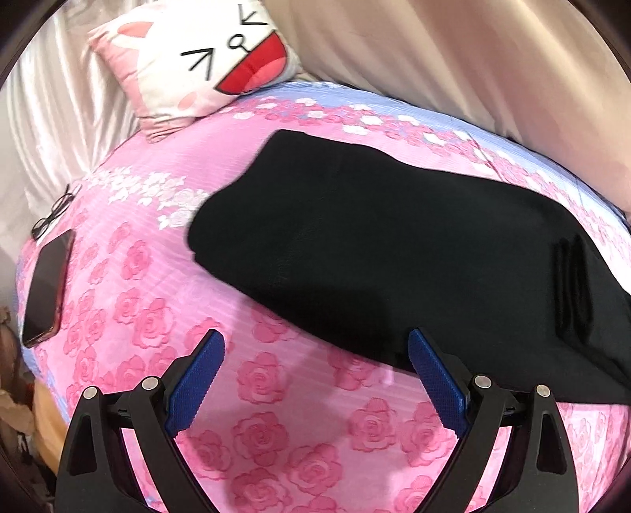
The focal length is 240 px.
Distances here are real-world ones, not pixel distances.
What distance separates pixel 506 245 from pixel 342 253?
14.2cm

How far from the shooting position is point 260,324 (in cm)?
14.7

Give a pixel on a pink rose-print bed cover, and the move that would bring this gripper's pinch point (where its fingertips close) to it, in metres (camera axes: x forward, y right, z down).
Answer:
(276, 395), offset (-0.009, -0.023, 0.038)

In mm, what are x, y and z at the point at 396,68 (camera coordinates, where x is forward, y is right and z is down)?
(331, 146, -371)

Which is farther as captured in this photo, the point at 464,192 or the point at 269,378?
the point at 464,192

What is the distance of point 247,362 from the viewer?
0.132 metres

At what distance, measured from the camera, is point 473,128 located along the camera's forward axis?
35.5 centimetres

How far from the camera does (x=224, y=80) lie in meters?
0.327

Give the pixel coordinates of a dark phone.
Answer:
[47,292]

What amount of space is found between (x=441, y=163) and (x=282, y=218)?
0.231 m

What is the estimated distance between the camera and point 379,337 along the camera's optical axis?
0.430 feet

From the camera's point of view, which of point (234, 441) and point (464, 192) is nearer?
point (234, 441)

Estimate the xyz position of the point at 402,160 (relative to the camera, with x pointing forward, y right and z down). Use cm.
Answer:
(26.4, 10.2, -12.7)

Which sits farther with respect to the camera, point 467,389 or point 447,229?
point 447,229

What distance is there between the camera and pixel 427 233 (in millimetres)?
166

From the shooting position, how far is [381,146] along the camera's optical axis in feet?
0.919

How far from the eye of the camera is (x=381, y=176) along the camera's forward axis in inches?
7.65

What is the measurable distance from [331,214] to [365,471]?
0.546 ft

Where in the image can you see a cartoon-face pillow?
[205,59]

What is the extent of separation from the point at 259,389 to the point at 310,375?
0.031 metres
